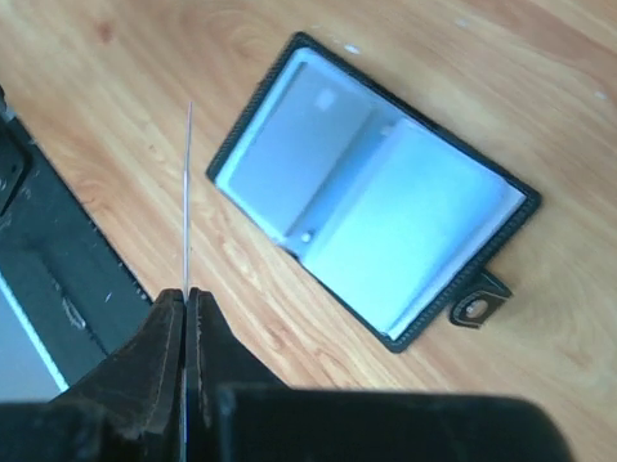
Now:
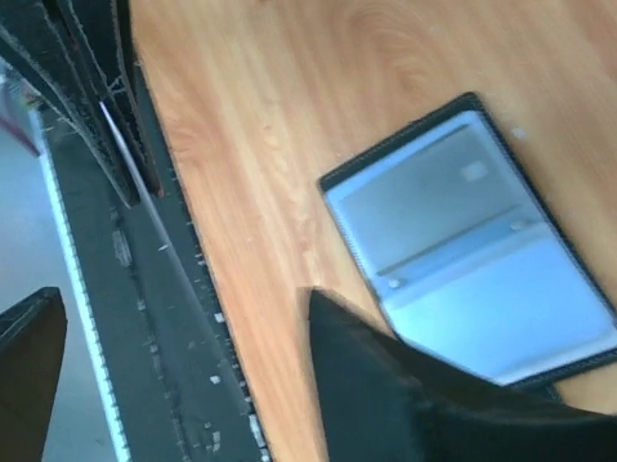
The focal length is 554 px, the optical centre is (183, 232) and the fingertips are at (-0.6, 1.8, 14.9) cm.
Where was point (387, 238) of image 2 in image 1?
[282, 196]
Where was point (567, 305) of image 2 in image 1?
[457, 184]
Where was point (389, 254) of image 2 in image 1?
[290, 211]
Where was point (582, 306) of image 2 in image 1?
[472, 179]
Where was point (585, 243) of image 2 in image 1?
[449, 119]
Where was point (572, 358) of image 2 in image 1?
[488, 232]
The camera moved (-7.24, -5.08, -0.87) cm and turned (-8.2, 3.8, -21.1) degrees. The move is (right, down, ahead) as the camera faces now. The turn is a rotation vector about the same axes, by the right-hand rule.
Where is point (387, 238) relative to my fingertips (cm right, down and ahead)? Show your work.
Same point in image 1: (282, 196)
Lens distortion: small
Corrected for the turn = (282, 196) rotated by (8.2, -3.8, 21.1) degrees = (267, 150)
Disparity in x = 267 - 387 = -120 px
Pixels from centre = 267 - 183 = 84 px
Depth = (focal length × move right - pixels from centre × move ahead) / disparity = (554 × (-7.24) - 84 × (-0.87)) / (-120) = (-4010.96 - (-73.08)) / (-120) = -3937.88 / (-120) = 32.8 cm
Right of the camera = (x - centre x) × depth / focal length = (387 - 183) × 32.8 / 554 = 12.1 cm
Down from the camera = (y - centre y) × depth / focal length = (238 - 232) × 32.8 / 554 = 0.4 cm
From the fingertips = (right, down, depth) - fingertips = (12.1, 0.4, 32.8) - (-0.6, 1.8, 14.9) = (12.7, -1.4, 17.9) cm
Would the fingertips close on that exact spot? no
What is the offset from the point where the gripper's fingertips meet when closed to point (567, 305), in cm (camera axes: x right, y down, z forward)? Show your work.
Same point in image 1: (457, 184)
Lens distortion: small
Corrected for the turn = (457, 184) rotated by (8.2, -3.8, 21.1) degrees = (429, 201)
Disparity in x = 429 - 567 = -138 px
Pixels from centre = 429 - 183 = 246 px
Depth = (focal length × move right - pixels from centre × move ahead) / disparity = (554 × (-7.24) - 246 × (-0.87)) / (-138) = (-4010.96 - (-214.02)) / (-138) = -3796.94 / (-138) = 27.5 cm
Right of the camera ≈ 19.3 cm
Down from the camera ≈ 3.7 cm
From the fingertips = (right, down, depth) - fingertips = (19.3, 3.7, 27.5) - (-0.6, 1.8, 14.9) = (19.9, 1.9, 12.6) cm
Would the fingertips close on that exact spot? no
